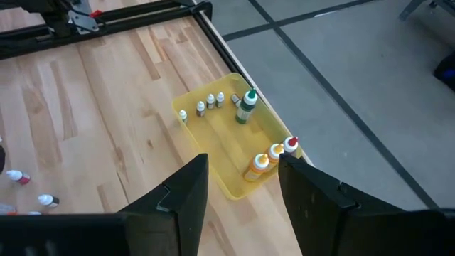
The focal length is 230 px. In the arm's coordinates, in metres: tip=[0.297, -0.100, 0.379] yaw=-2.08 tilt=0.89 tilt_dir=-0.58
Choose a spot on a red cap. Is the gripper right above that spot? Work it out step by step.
Red cap: at (293, 141)
Spot straight below the gripper: (213, 236)
Gap right in the picture ≈ 0.147 m
Gap up in the picture ≈ 0.163 m
Picture right, in the arm's axes = (cos(yaw), sin(yaw)) = (cos(-2.08), sin(-2.08)) = (-0.487, -0.873)
Picture up, in the arm's axes = (-sin(yaw), cos(yaw)) = (0.873, -0.487)
Move = gap right * picture right + gap up * picture up = 0.147 * (-0.487, -0.873) + 0.163 * (0.873, -0.487) = (0.071, -0.208) m
Goal = tip + move = (0.297, -0.100) + (0.071, -0.208) = (0.368, -0.308) m
Distance to move = sqrt(0.071^2 + (-0.208)^2) = 0.220 m
Lined up (within 0.02 m)? 0.220 >= 0.02, so no
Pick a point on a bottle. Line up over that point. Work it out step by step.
Bottle: at (250, 98)
Spot straight below the gripper: (213, 236)
Gap right in the picture ≈ 0.067 m
Gap up in the picture ≈ 0.262 m
Picture right, in the arm's axes = (cos(yaw), sin(yaw)) = (cos(-2.08), sin(-2.08)) = (-0.487, -0.873)
Picture up, in the arm's axes = (-sin(yaw), cos(yaw)) = (0.873, -0.487)
Move = gap right * picture right + gap up * picture up = 0.067 * (-0.487, -0.873) + 0.262 * (0.873, -0.487) = (0.196, -0.186) m
Goal = tip + move = (0.297, -0.100) + (0.196, -0.186) = (0.493, -0.286) m
Distance to move = sqrt(0.196^2 + (-0.186)^2) = 0.270 m
Lined up before moving (within 0.02 m)? 0.270 >= 0.02, so no
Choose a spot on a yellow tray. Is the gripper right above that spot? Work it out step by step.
Yellow tray: at (232, 141)
Spot straight below the gripper: (213, 236)
Gap right in the picture ≈ 0.040 m
Gap up in the picture ≈ 0.206 m
Picture right, in the arm's axes = (cos(yaw), sin(yaw)) = (cos(-2.08), sin(-2.08)) = (-0.487, -0.873)
Picture up, in the arm's axes = (-sin(yaw), cos(yaw)) = (0.873, -0.487)
Move = gap right * picture right + gap up * picture up = 0.040 * (-0.487, -0.873) + 0.206 * (0.873, -0.487) = (0.160, -0.135) m
Goal = tip + move = (0.297, -0.100) + (0.160, -0.135) = (0.457, -0.235) m
Distance to move = sqrt(0.160^2 + (-0.135)^2) = 0.209 m
Lined up (within 0.02 m)? 0.209 >= 0.02, so no
